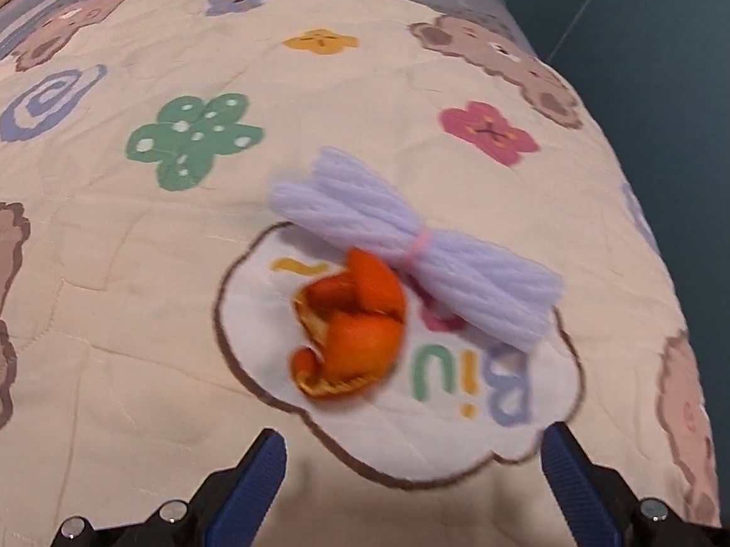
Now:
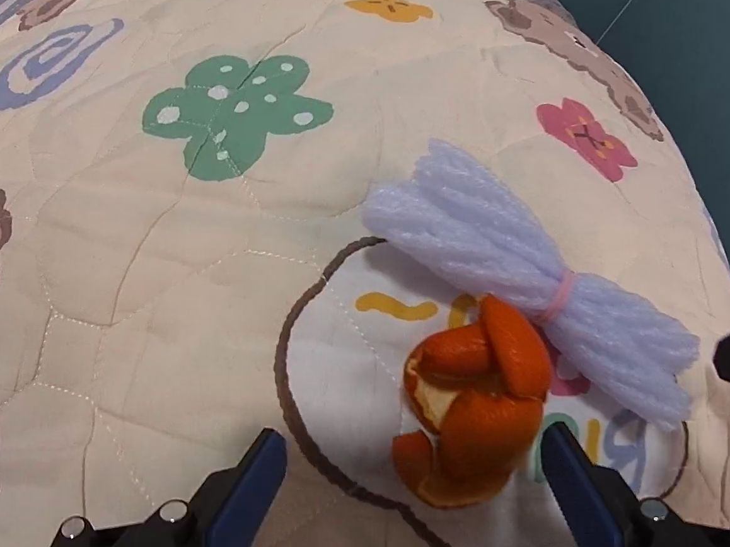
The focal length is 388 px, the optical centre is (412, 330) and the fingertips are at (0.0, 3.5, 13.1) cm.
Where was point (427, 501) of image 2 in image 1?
[314, 398]
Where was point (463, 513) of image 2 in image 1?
[350, 419]
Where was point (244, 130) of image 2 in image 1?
[199, 153]
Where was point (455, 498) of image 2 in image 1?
[333, 394]
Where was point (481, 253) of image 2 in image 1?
[347, 218]
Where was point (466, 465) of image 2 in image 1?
[339, 369]
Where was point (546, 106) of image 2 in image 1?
[450, 110]
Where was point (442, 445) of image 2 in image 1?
[326, 358]
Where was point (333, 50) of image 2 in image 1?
[269, 84]
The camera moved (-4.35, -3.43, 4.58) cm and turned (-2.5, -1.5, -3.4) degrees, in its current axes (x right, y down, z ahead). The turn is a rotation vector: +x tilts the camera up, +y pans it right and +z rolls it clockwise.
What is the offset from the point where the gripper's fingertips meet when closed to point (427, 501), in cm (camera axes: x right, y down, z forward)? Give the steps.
In image 1: (314, 398)
Lens distortion: too large to triangulate
Estimated depth ~ 11.2 cm
Right of the camera ~ 0.5 cm
Down from the camera ~ 5.3 cm
From the fingertips = (right, down, depth) - fingertips = (0.5, 5.3, 11.2) - (0.0, 3.5, 13.1) = (0.5, 1.8, -1.9) cm
Would closing now pinch that exact spot? maybe
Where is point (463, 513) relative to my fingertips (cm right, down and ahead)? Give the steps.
In image 1: (350, 419)
Lens distortion: too large to triangulate
Estimated depth ~ 12.6 cm
Right of the camera ~ 1.8 cm
Down from the camera ~ 6.5 cm
From the fingertips = (right, down, depth) - fingertips = (1.8, 6.5, 12.6) - (0.0, 3.5, 13.1) = (1.8, 3.0, -0.5) cm
Would closing now pinch that exact spot? no
